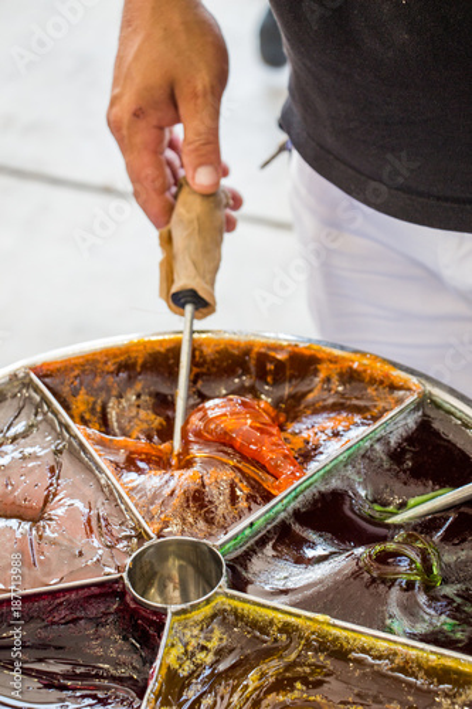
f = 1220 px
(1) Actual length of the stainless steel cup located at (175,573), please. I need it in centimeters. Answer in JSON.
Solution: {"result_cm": 6.4}
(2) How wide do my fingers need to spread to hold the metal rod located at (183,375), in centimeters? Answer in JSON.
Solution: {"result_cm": 0.7}
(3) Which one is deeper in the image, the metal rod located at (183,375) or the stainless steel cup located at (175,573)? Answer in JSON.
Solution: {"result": "metal rod"}
